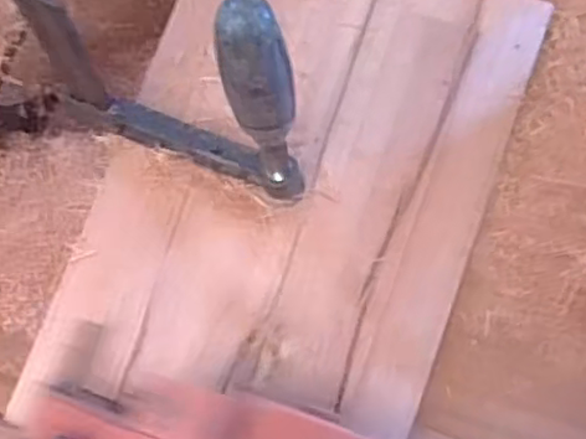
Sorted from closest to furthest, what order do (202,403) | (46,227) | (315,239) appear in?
(202,403), (315,239), (46,227)

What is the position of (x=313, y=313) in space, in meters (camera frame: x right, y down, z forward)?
(0.013, 0.061, 0.507)

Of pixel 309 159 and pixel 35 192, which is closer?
pixel 309 159

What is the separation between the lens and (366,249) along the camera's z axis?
0.52 m

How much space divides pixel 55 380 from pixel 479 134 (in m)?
0.33

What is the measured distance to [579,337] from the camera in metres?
0.52

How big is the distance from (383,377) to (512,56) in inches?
9.34

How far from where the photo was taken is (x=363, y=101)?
1.766 feet

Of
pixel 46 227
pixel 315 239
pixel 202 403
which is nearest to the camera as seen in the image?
pixel 202 403

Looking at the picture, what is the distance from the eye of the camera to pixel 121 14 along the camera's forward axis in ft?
2.59

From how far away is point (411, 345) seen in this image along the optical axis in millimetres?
507

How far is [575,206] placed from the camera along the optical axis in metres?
0.50

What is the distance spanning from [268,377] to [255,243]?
0.287ft

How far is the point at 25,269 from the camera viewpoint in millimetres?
674

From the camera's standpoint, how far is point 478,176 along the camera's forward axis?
53.6 centimetres

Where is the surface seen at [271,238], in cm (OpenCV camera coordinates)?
(-1.5, 1.3, 51.5)

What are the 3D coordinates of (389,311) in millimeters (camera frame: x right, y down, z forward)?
(61, 60, 510)

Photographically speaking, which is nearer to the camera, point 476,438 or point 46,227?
point 476,438

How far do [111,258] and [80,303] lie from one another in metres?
0.04

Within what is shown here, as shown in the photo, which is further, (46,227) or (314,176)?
(46,227)

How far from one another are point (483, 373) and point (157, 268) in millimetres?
225

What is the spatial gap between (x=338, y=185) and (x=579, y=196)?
14.8 cm

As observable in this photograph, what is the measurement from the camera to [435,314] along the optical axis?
1.687 ft
